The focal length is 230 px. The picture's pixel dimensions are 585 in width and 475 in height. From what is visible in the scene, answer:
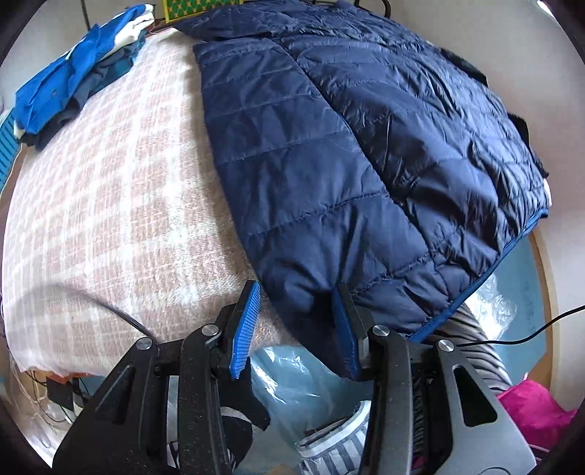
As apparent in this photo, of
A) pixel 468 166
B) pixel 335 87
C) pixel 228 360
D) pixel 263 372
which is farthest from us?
pixel 335 87

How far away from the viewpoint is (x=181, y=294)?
0.457 feet

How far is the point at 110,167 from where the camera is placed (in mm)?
169

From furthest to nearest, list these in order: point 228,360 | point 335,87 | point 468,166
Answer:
point 335,87 → point 468,166 → point 228,360

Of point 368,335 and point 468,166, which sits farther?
point 468,166

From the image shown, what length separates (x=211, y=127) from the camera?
0.558 feet

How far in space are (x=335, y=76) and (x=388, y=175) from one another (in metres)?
0.129

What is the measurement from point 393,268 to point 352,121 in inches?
4.96

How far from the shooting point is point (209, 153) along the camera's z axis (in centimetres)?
17.4

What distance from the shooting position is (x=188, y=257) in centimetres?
14.8

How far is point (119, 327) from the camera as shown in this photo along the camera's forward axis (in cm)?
12.5

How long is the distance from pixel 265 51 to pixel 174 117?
141 millimetres

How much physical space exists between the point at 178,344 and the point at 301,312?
0.245 ft

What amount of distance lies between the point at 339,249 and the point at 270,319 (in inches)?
2.46

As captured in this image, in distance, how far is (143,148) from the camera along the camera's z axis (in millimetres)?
176

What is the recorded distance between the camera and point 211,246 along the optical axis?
0.496ft

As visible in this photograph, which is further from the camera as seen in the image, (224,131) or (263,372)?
(224,131)

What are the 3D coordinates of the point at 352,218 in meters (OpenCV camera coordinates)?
(0.038, -0.009, 0.141)

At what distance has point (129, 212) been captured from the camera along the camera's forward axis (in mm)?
155

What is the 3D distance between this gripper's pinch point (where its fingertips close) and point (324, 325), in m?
0.028

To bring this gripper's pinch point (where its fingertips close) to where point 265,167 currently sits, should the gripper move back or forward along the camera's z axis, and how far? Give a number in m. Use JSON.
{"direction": "forward", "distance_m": 0.024}

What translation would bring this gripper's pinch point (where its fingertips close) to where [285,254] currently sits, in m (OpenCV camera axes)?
(-0.004, -0.022, 0.003)

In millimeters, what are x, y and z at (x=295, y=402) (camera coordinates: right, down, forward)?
(2, 113, 118)

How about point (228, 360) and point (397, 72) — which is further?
point (397, 72)

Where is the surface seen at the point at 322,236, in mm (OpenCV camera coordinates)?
(18, 2, 137)

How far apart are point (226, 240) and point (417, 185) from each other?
149mm

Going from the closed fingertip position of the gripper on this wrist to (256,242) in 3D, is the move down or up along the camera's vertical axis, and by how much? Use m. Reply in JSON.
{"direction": "up", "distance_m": 0.029}
